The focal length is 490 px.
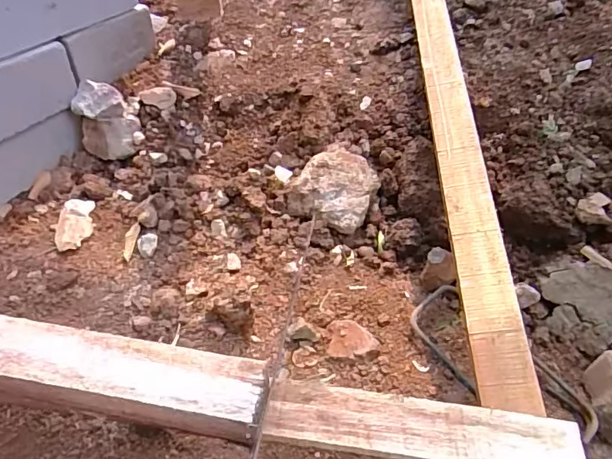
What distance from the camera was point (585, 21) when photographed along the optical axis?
2.908 ft

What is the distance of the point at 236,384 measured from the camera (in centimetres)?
39.6

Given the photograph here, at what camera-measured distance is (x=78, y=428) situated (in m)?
0.500

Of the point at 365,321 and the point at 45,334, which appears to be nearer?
the point at 45,334

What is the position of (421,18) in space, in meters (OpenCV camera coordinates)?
(0.200, -0.365, 0.841)

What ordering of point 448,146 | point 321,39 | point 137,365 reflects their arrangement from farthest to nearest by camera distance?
point 321,39 → point 448,146 → point 137,365

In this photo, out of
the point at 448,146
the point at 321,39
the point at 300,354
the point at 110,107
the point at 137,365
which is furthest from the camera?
the point at 321,39

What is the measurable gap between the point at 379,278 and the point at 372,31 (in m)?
0.525

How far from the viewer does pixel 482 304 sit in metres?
0.521

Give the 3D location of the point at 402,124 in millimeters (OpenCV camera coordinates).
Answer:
(157, -170, 788)

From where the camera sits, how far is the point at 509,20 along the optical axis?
35.98 inches

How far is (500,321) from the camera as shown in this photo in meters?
0.505

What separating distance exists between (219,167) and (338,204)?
0.722 feet

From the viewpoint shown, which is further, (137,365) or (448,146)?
(448,146)

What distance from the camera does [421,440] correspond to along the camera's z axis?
0.402m

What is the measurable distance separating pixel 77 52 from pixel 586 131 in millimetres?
814

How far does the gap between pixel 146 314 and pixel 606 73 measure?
0.805 m

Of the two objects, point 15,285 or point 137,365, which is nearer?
point 137,365

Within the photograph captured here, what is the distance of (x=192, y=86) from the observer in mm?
842

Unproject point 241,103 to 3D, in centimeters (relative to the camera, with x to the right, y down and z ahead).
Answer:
(-11.1, -21.8, 83.8)

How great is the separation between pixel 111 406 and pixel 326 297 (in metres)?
0.305

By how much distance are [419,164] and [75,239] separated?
1.646ft

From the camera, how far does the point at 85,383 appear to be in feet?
1.277
